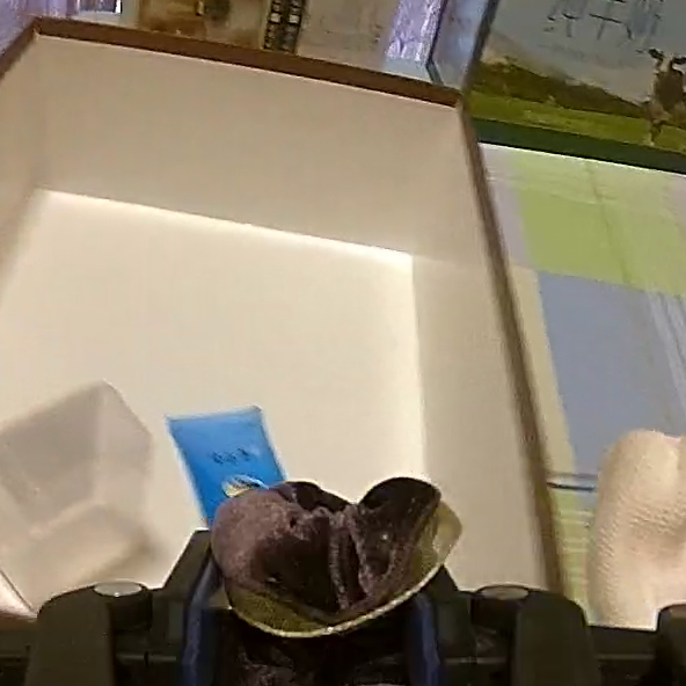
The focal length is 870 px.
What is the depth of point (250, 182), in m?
0.49
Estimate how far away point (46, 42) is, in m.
0.43
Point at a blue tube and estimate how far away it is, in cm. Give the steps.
Pixel: (225, 452)
Opposite edges: (187, 470), (268, 438)
Apparent size = sqrt((268 - 187)^2 + (470 - 438)^2) = 87 px
True size ≈ 4.0 cm
Depth = focal length * true size / apparent size = 870 * 4.0 / 87 = 40.0 cm
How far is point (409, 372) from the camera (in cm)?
45.1
